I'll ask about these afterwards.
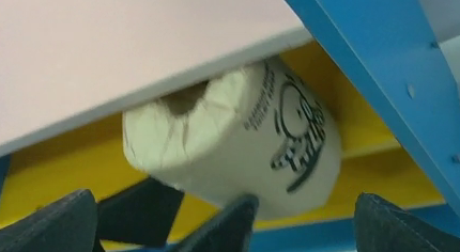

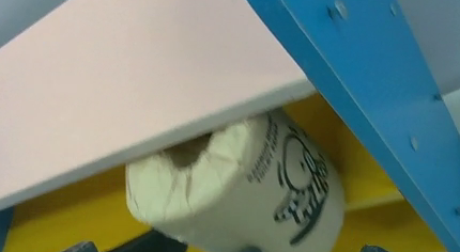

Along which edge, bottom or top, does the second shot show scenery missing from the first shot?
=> top
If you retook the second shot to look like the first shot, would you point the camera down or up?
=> down
